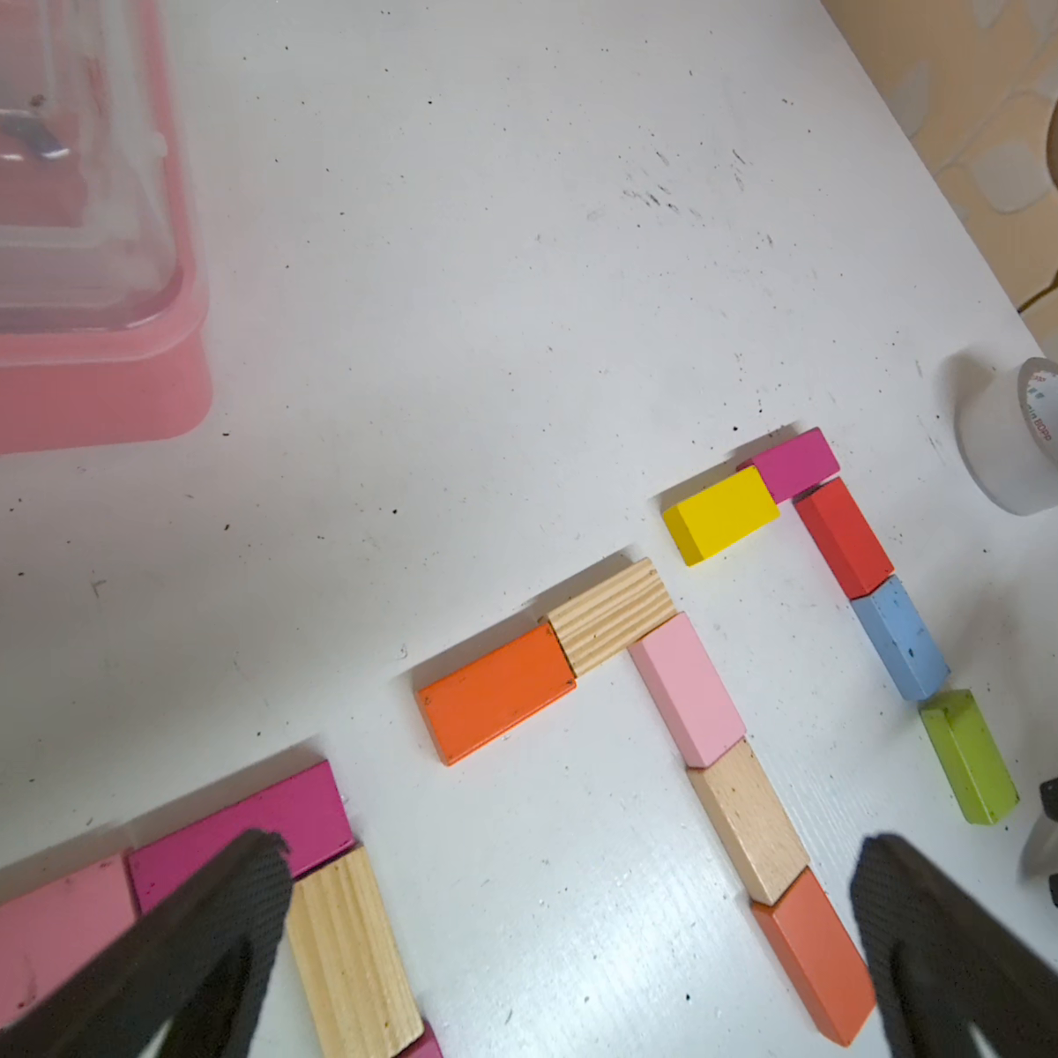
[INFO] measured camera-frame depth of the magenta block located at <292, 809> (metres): 0.198
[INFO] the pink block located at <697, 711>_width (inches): 1.2
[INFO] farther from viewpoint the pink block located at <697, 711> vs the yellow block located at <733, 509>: yellow block
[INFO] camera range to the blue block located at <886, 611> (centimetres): 33.1
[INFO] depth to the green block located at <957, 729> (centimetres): 32.5
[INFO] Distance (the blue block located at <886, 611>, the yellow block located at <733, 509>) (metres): 0.108
